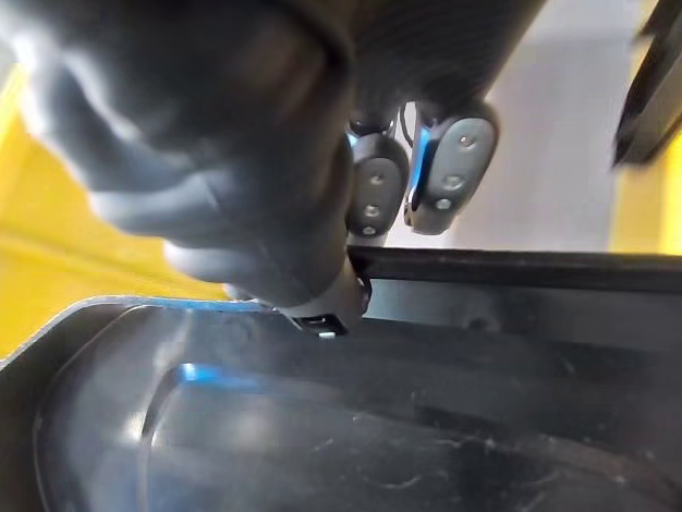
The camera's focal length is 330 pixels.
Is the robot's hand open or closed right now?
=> Partly closed, gripping the bin's rim
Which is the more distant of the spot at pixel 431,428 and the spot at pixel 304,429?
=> spot at pixel 304,429
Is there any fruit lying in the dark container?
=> No, there's none
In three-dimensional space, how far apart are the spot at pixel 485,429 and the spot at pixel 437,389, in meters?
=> 0.023
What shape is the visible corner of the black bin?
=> Rounded
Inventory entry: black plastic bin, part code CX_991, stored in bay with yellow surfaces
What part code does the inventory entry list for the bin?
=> CX_991
